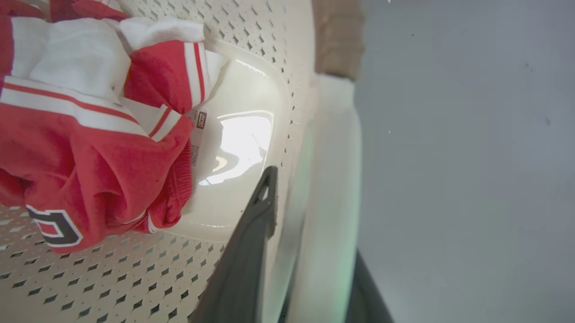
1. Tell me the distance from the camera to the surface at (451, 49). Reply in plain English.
Around 344 mm.
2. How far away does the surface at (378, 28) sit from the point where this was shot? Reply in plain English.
It's about 342 mm away.
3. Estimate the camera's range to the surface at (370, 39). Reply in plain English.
Maybe 329 mm.
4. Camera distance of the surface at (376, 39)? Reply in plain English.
342 mm from the camera.
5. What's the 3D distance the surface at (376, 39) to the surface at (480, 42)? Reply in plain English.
I get 173 mm.
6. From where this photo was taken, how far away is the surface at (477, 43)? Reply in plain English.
Estimated at 341 mm.
